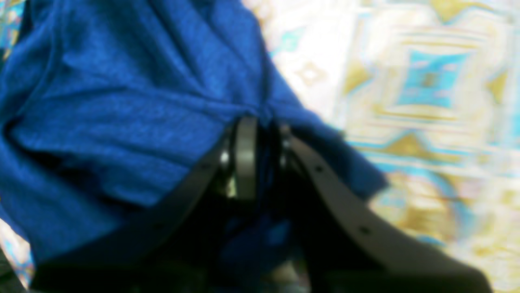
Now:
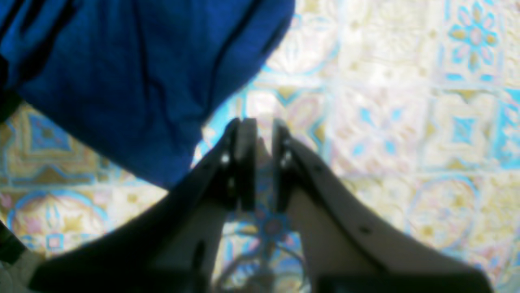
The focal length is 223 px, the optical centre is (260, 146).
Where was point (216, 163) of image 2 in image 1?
on the gripper
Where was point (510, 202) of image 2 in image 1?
out of view
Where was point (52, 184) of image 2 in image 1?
out of view
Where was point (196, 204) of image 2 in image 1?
on the gripper
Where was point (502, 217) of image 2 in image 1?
out of view
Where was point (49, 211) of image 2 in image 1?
out of view
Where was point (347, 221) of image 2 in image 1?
on the gripper
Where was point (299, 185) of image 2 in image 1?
on the gripper
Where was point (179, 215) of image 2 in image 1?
on the gripper
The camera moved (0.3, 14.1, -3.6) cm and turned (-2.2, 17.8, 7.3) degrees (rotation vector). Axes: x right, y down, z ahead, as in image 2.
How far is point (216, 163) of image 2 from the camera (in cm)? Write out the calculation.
In image 1: it moves with the camera, so can't triangulate
Depth ≈ 8.6 cm
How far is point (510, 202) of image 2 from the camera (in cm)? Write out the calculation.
In image 1: out of view, so can't triangulate
Depth ≈ 24.4 cm
